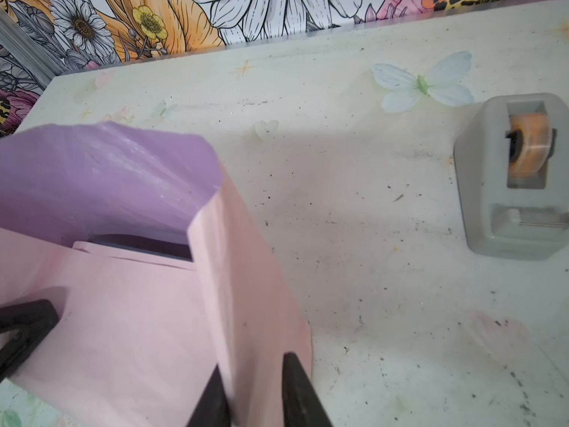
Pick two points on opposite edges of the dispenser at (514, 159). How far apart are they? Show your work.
True size ~ 12.3 cm
Edges: (511, 95), (521, 259)
Apparent size = sqrt((521 - 511)**2 + (259 - 95)**2) = 164 px
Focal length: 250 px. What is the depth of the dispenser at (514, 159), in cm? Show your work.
Distance from the camera = focal length * true size / apparent size = 250 * 12.3 / 164 = 18.8 cm
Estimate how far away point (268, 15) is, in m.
0.41
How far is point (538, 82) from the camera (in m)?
0.25
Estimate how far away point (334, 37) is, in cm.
37.0
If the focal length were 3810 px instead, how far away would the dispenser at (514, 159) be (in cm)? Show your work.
Distance from the camera = focal length * true size / apparent size = 3810 * 12.3 / 164 = 285.8 cm
